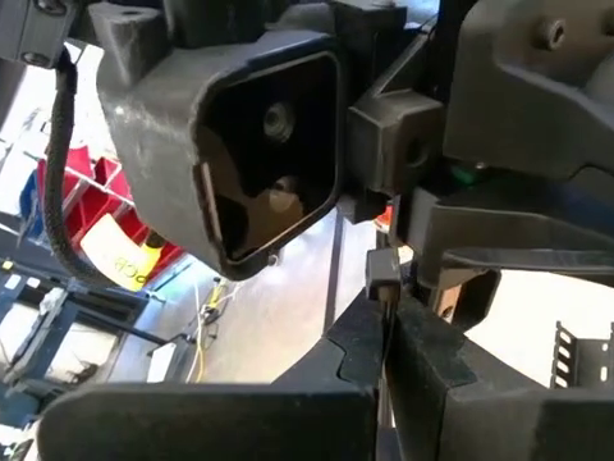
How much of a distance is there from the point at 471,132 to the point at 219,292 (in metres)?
3.509

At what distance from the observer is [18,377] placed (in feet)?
8.618

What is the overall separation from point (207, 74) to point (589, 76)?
8.4 centimetres

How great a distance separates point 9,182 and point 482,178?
4.384 metres

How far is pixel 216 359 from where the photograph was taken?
2.934m

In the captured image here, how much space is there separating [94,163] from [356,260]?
231.9 cm

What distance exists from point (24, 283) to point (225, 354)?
1389mm

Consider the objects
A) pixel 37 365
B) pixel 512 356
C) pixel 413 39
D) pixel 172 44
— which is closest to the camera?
pixel 172 44

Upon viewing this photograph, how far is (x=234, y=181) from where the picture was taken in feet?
0.293

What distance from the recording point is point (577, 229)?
88 mm

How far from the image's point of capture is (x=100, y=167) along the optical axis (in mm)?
3394

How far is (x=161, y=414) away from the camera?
37 mm

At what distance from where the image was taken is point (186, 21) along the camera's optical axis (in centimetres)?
8.3

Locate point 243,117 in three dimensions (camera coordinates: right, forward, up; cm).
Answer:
(-1.3, 8.6, 2.3)

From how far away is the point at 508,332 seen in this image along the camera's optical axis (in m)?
0.441

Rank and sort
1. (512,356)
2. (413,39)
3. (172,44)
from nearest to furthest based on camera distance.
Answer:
(172,44) → (413,39) → (512,356)

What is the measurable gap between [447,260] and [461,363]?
0.051 meters

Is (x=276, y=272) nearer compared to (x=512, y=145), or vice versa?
(x=512, y=145)

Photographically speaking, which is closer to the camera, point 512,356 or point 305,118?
point 305,118

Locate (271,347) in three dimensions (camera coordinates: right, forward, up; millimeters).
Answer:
(-203, 2478, -695)

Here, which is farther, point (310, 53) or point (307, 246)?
point (307, 246)

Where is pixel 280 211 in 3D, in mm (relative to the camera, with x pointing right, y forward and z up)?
(-6, 100, 4)

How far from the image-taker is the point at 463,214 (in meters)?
0.103
